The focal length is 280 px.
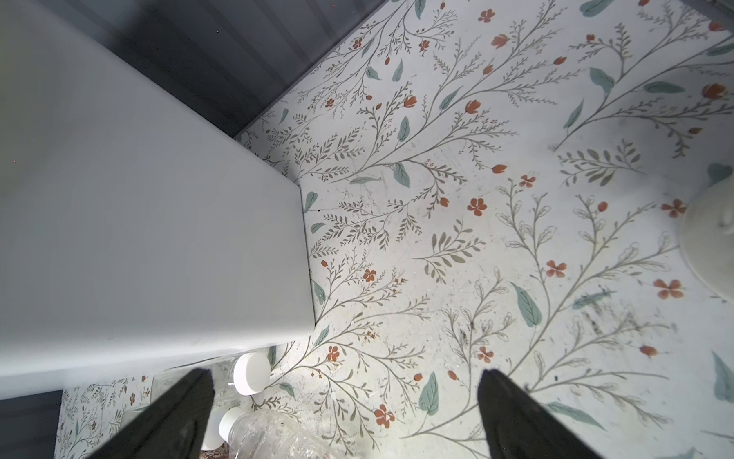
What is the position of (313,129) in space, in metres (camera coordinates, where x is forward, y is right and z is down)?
(0.404, -0.082, -0.140)

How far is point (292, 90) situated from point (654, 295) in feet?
1.574

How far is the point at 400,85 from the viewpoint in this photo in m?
0.351

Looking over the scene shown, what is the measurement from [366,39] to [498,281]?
1.167ft

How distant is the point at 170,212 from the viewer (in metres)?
0.190

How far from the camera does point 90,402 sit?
495 mm

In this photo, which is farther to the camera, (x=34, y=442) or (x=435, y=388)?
(x=34, y=442)

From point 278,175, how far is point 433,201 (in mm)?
187

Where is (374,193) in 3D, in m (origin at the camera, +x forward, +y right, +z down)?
(0.329, 0.007, -0.040)

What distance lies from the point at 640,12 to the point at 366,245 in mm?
310

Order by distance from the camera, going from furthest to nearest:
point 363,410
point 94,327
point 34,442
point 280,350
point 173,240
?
point 34,442 → point 280,350 → point 363,410 → point 173,240 → point 94,327

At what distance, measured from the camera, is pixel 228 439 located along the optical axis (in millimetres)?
280

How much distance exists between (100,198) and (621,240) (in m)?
0.357

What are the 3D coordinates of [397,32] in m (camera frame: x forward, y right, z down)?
(0.376, 0.039, -0.250)

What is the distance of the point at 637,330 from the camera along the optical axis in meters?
0.207

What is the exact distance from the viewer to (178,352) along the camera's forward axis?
0.596 ft

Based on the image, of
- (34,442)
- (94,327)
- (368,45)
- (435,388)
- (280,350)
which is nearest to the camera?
(94,327)

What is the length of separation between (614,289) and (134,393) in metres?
0.657

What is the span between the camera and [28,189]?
0.123 metres

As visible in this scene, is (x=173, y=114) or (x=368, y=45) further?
(x=368, y=45)

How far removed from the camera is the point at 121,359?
15.2 centimetres

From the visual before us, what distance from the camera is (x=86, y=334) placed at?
0.433ft

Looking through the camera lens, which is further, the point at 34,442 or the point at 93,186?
the point at 34,442
